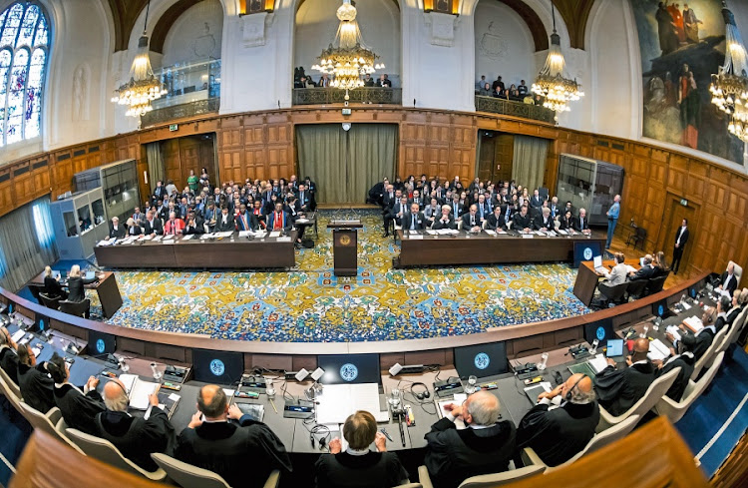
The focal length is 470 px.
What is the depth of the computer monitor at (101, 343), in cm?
534.4
